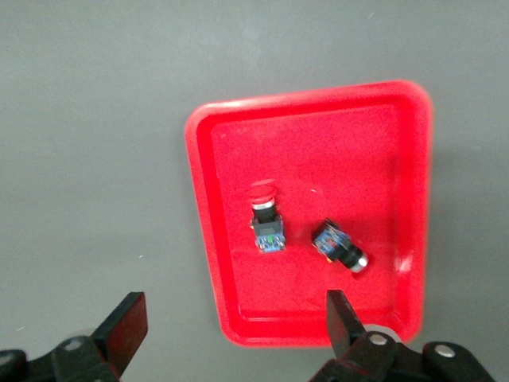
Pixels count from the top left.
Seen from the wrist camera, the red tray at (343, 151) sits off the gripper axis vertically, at 9 cm up.
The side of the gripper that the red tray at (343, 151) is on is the right.
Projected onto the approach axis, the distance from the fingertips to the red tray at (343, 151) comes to 21 cm.
